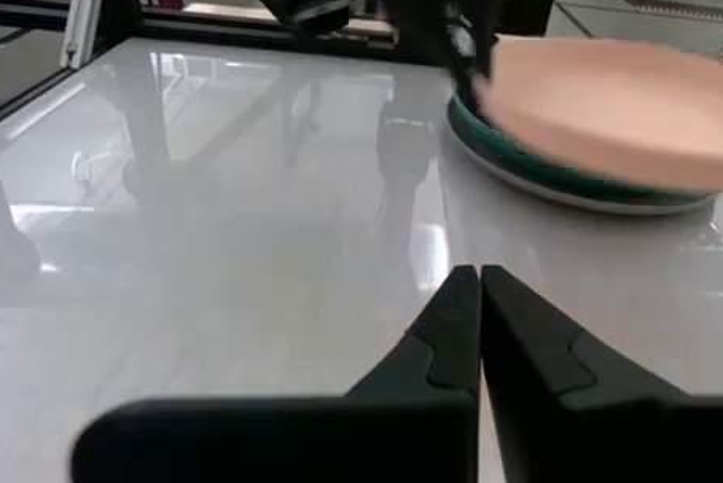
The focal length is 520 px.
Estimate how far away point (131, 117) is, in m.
0.463
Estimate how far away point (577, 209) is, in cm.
41.4
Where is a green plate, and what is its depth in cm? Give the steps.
Location: (558, 182)
Edge pixels: (452, 128), (675, 213)
Span in pixels = √((675 - 452)² + (213 - 128)²) = 239 px
True span ≈ 19.6 cm
Distance = focal length · true span / span in pixels = 520 · 19.6 / 239 = 42.6 cm
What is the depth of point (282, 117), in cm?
49.3
